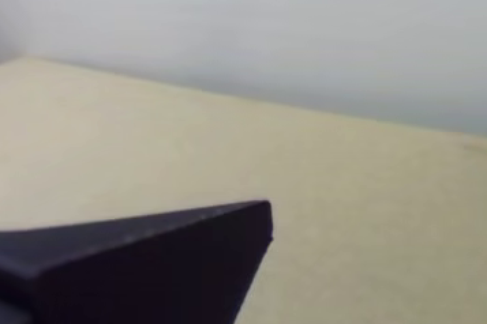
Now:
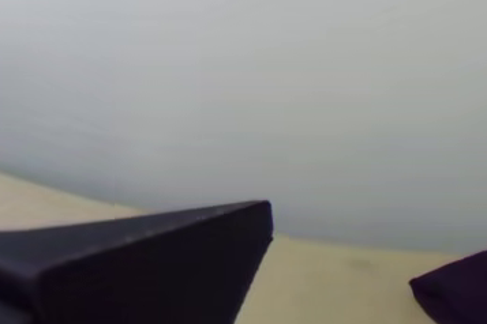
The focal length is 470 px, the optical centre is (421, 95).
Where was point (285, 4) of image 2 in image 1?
out of view
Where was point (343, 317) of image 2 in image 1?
[453, 192]
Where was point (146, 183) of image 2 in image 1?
[252, 74]
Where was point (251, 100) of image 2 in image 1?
out of view
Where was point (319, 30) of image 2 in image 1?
out of view
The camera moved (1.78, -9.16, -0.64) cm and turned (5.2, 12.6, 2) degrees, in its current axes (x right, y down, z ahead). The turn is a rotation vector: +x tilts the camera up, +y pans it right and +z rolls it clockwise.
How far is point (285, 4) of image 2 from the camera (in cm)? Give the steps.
Same point in image 1: out of view, so can't triangulate
Estimated depth ≈ 56.7 cm
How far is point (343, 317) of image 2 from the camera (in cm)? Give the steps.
Same point in image 1: (453, 192)
Lens distortion: too large to triangulate
Estimated depth ≈ 42.4 cm
